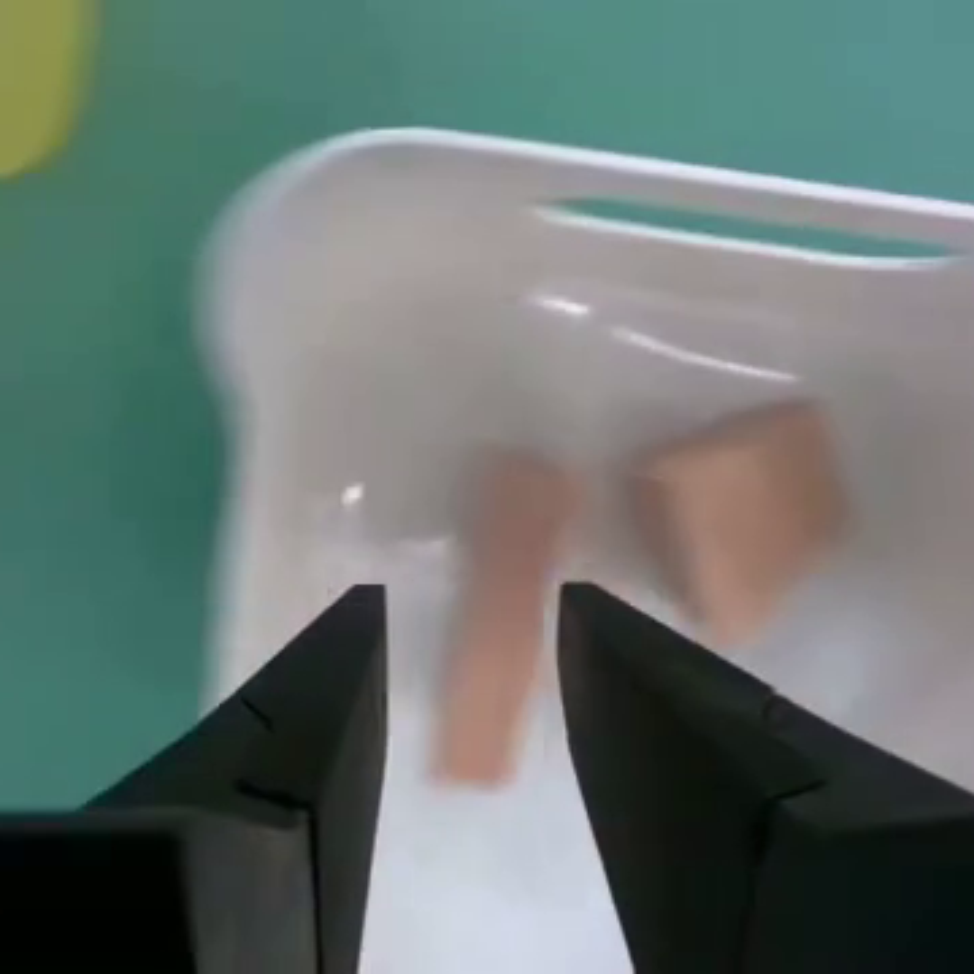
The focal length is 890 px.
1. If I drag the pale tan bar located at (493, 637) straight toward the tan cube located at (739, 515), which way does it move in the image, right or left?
Right.
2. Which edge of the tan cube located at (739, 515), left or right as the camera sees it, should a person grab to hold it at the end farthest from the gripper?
Right.
